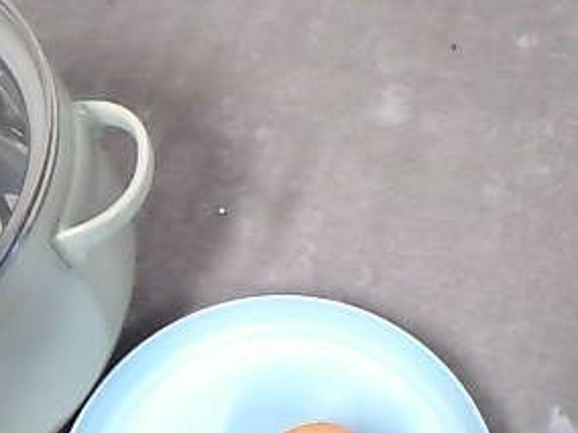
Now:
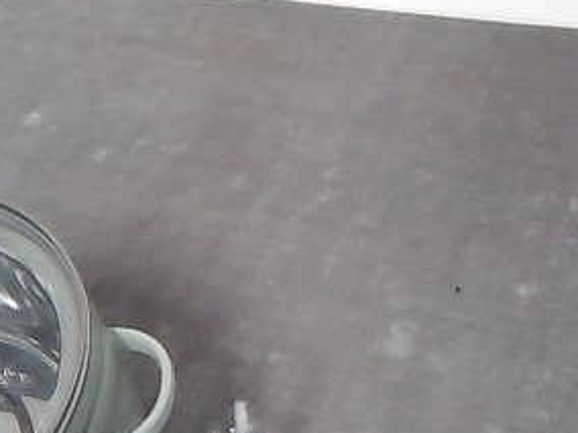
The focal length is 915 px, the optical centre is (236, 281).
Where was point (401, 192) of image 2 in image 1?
out of view
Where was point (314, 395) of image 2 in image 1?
[305, 168]
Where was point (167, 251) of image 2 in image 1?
[141, 28]
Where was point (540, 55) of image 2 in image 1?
out of view
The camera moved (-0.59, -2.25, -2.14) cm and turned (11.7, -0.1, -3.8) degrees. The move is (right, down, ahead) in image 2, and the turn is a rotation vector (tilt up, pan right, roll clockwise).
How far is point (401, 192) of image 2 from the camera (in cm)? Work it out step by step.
In image 1: out of view, so can't triangulate
Estimated depth ≈ 63.4 cm
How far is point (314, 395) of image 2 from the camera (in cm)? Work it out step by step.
In image 1: (305, 168)
Lens distortion: small
Corrected for the turn = (305, 168) rotated by (-11.7, 0.1, 3.8) degrees = (307, 360)
Parallax in y = 360 - 395 = -35 px
Pixels from centre = 360 - 281 = 79 px
Depth = (focal length * move down - pixels from centre * move ahead) / parallax = (915 * (-2.25) - 79 * (-2.14)) / (-35) = (-2058.75 - (-169.06)) / (-35) = -1889.69 / (-35) = 54.0 cm
